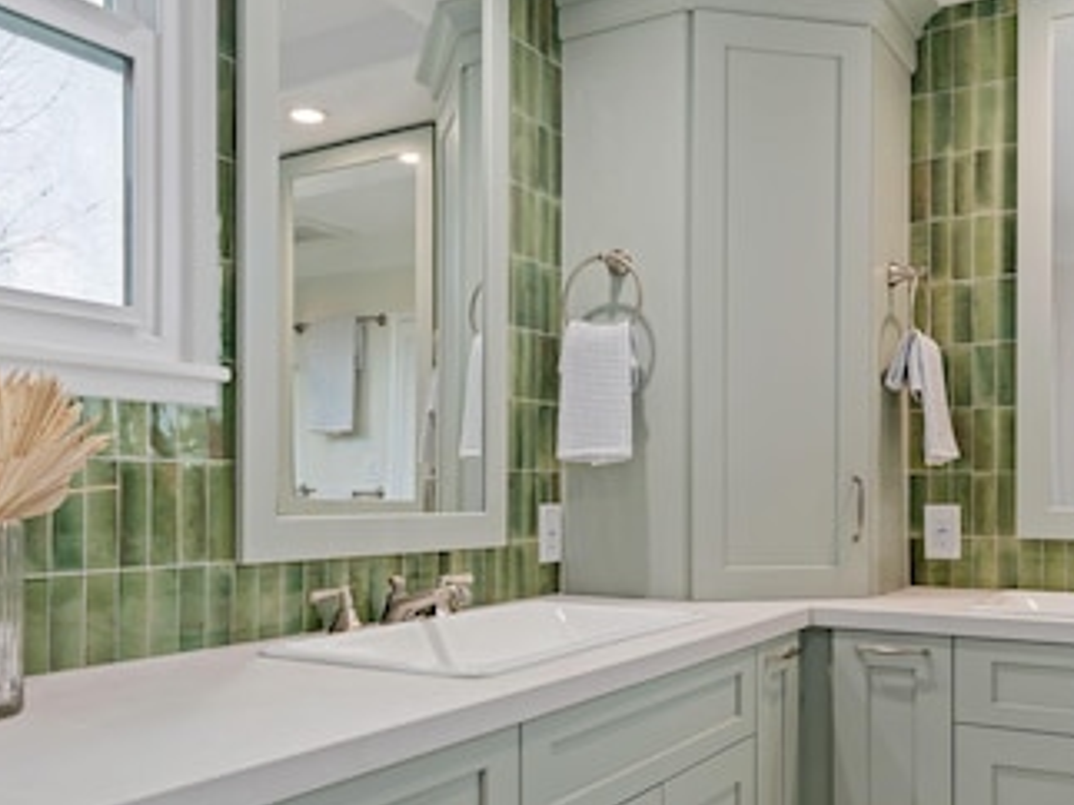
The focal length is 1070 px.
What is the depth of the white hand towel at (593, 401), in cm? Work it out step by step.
Edges: (599, 320), (596, 466)
Real span ≈ 32.6 cm
Span in the image = √((599 - 596)² + (466 - 320)²) = 146 px
Distance from the camera = focal length × real span / span in the image = 1070 × 32.6 / 146 = 238.9 cm
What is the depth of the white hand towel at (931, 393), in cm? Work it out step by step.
Edges: (907, 328), (932, 466)
Real span ≈ 33.4 cm
Span in the image = √((932 - 907)² + (466 - 328)²) = 140 px
Distance from the camera = focal length × real span / span in the image = 1070 × 33.4 / 140 = 255.3 cm
